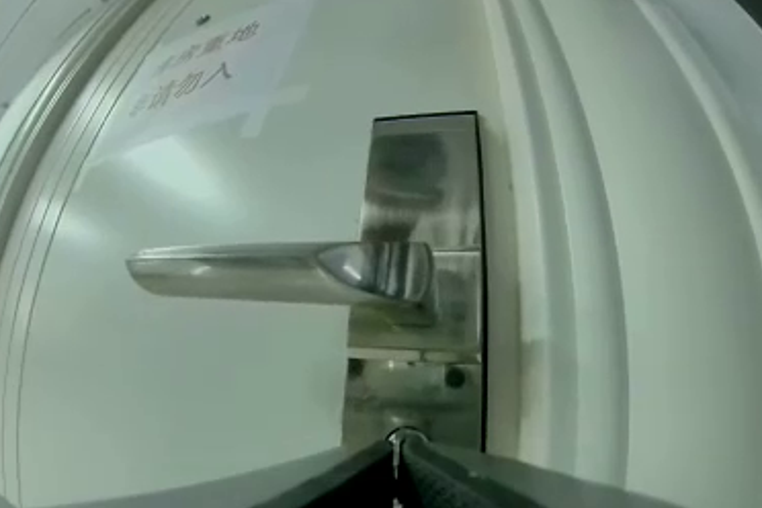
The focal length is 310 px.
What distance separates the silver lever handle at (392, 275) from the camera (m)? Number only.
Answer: 0.097
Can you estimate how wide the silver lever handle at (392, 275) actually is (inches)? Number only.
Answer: 0.8
